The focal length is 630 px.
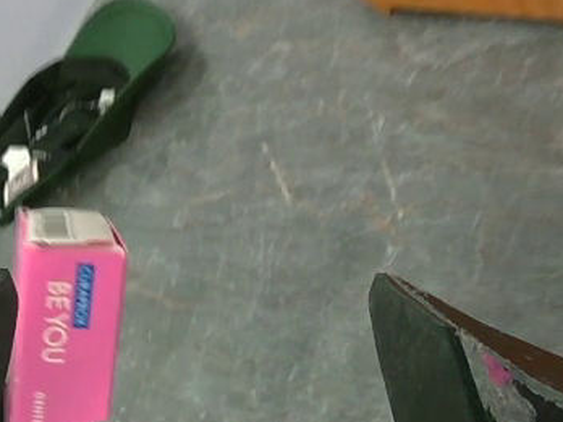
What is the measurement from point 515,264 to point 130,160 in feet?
1.180

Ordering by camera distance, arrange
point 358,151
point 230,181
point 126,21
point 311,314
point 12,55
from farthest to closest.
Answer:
point 12,55, point 126,21, point 230,181, point 358,151, point 311,314

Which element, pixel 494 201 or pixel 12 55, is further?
pixel 12 55

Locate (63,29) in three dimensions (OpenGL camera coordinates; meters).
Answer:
(-0.292, 0.244, -0.816)

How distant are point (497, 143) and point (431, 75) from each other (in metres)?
0.078

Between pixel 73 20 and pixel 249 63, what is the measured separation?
37.6cm

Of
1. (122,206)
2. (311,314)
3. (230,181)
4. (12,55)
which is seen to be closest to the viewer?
(311,314)

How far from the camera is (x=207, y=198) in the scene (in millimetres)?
535

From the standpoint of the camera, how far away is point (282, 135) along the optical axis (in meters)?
0.522

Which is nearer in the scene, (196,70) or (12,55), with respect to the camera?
(196,70)

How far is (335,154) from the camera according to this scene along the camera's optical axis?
0.490 metres

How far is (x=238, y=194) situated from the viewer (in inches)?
20.44

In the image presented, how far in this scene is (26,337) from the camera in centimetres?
19.1

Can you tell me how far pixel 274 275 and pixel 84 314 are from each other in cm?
28.4

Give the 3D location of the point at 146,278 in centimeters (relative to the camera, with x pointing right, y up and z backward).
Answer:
(-11.6, -5.8, -53.2)

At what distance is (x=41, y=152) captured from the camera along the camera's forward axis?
602 mm

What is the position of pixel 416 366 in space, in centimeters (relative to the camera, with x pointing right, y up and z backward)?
(2.5, -2.9, -12.4)

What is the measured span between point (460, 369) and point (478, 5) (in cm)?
39.0

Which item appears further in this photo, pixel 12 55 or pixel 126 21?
pixel 12 55

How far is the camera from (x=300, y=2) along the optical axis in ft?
1.881

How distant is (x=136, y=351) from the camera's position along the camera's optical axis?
1.660ft

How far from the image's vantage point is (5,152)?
0.625m

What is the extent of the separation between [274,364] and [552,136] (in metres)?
0.234
